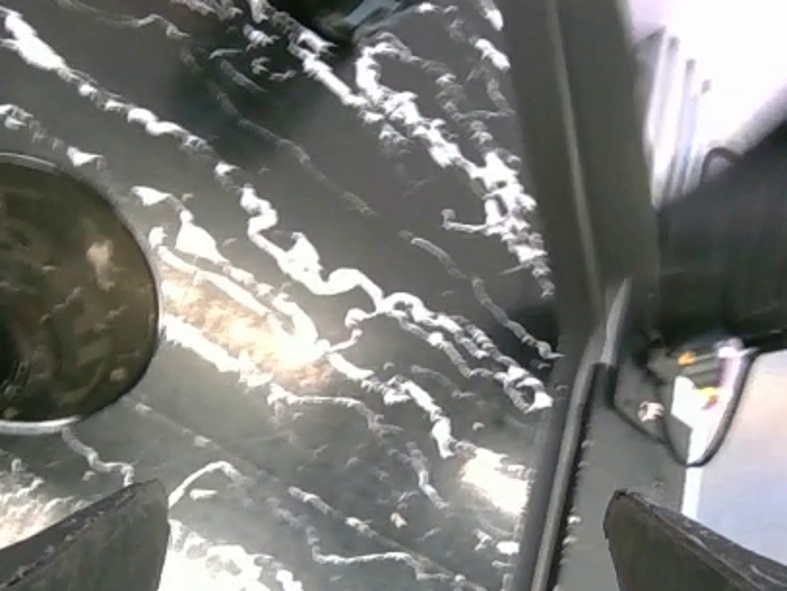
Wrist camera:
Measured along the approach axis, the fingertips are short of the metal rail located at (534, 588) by 14 cm.
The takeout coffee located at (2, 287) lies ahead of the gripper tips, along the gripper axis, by 16 cm.
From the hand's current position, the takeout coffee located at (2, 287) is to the left.
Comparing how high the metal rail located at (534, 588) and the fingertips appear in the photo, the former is lower.
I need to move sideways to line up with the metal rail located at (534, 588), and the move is 8 cm to the right.
